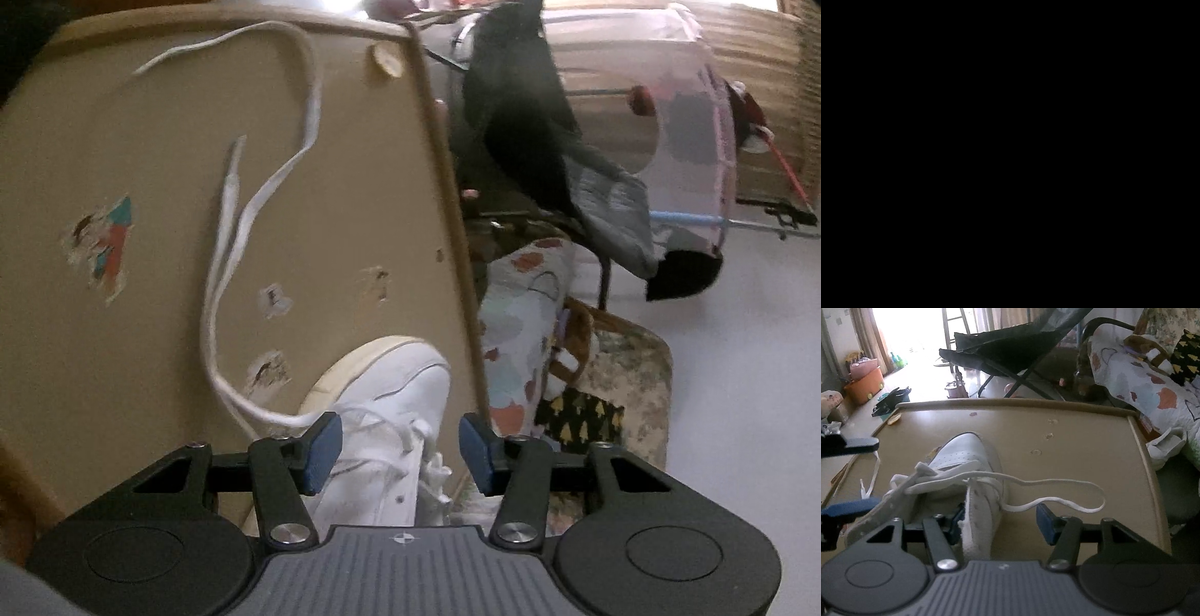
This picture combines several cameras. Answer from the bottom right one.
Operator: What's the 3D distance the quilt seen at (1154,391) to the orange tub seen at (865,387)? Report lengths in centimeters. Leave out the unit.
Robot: 257.6
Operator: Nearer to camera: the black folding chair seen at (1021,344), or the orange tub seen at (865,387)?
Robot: black folding chair
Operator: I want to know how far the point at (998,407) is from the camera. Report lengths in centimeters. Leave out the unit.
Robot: 32.9
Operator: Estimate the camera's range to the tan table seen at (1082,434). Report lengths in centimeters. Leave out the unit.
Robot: 26.2
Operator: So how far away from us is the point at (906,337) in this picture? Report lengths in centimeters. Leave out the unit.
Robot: 242.5
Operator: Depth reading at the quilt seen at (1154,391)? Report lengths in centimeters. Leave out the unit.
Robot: 54.2
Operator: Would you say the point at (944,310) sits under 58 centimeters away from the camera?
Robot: no
